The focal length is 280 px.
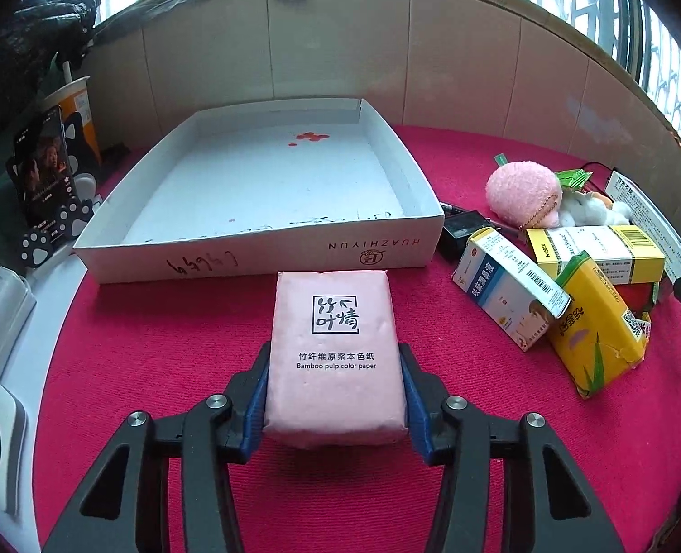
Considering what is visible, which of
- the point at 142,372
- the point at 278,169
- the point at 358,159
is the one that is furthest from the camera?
the point at 358,159

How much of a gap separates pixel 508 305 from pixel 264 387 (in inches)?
5.15

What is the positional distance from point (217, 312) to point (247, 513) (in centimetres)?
11.0

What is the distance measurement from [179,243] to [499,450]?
16.9cm

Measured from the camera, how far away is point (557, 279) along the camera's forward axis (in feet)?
0.419

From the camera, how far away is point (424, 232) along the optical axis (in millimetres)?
153

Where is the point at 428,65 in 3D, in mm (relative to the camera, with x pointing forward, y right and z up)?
(317, 134, 318)

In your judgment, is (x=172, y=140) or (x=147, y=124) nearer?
(x=172, y=140)

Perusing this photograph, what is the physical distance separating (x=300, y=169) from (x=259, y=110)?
0.173 meters

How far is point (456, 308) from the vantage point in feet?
0.514

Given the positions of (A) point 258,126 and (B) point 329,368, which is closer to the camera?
(B) point 329,368

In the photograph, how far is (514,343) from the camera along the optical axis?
139 millimetres

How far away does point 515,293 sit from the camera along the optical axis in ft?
0.421

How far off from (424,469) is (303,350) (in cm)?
7.6

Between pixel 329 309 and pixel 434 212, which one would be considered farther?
pixel 434 212

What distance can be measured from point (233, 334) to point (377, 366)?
8.6 centimetres

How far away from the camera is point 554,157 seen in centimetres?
37.8

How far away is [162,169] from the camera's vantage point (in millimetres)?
256

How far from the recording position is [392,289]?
0.544ft

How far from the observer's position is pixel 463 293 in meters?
0.164

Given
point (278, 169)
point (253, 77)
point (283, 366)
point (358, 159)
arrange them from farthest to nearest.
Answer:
point (253, 77) > point (358, 159) > point (278, 169) > point (283, 366)

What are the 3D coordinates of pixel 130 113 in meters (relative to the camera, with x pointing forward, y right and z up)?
(0.303, -0.344, 0.275)

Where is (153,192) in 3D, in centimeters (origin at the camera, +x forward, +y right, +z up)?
(23.9, -19.7, 9.1)
